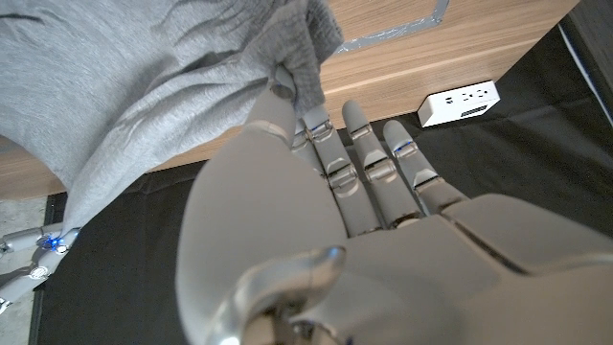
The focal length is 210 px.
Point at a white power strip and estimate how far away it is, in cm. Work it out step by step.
Pixel: (454, 104)
Opposite edges: (455, 89), (461, 117)
Span in pixels = sqrt((461 - 455)**2 + (117 - 89)**2) = 29 px
Actual span ~ 6.7 cm
Depth = focal length * actual span / span in pixels = 210 * 6.7 / 29 = 48.5 cm
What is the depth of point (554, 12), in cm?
32.9
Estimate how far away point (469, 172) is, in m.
0.507
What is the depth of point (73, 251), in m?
0.666
